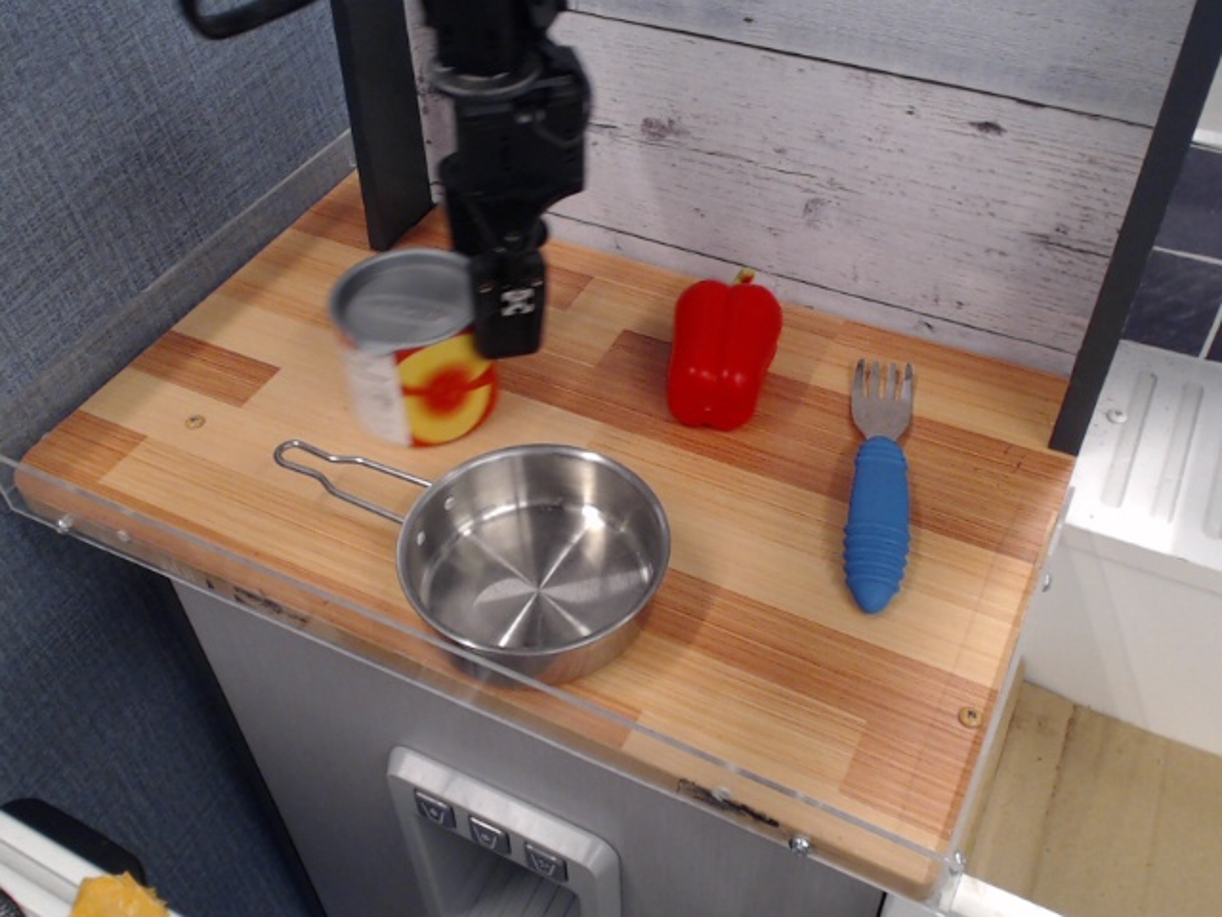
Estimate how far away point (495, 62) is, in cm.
40.2
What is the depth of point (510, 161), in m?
0.429
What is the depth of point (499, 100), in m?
0.411
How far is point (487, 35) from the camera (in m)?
0.396
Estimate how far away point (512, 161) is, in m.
0.429
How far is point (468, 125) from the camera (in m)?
0.414
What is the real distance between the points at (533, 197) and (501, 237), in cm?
2.9
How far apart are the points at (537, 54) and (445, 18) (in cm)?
4.1
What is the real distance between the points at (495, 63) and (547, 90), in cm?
2.1
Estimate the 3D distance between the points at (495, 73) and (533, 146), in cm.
3.2
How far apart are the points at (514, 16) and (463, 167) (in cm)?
6.2
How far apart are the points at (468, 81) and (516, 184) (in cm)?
4.5
